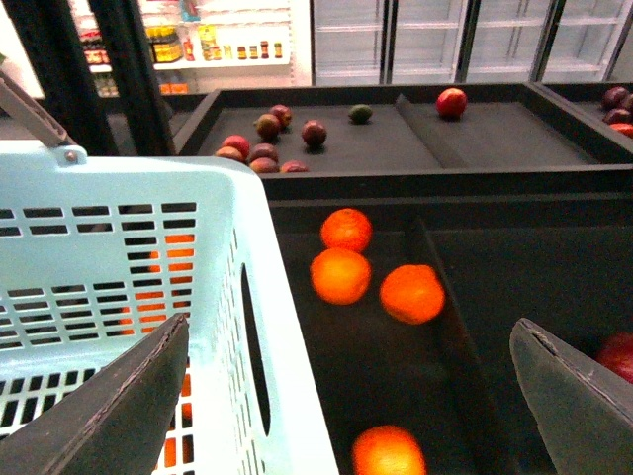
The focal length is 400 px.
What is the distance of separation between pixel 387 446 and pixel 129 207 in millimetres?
328

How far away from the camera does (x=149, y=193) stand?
0.28 m

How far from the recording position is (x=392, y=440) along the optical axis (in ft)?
1.31

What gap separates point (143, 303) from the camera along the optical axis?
0.33 m

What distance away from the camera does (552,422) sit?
0.09 meters

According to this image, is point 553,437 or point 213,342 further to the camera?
point 213,342

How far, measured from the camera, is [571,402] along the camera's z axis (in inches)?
3.12

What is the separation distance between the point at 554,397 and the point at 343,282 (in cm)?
51.6

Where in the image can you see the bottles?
(213, 48)

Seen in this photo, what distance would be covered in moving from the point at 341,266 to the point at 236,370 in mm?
356

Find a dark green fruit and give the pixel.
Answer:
(361, 113)

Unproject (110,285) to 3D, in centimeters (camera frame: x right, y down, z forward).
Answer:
(-17.4, 3.6, 33.0)

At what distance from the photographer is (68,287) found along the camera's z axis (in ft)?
1.04

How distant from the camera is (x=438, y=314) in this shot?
1.929 feet

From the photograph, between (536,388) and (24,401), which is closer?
(536,388)

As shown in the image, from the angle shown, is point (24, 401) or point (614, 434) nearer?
point (614, 434)

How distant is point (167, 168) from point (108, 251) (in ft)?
0.28

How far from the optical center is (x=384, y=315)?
0.64 m

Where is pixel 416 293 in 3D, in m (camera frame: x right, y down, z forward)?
(0.147, 0.075, 0.580)
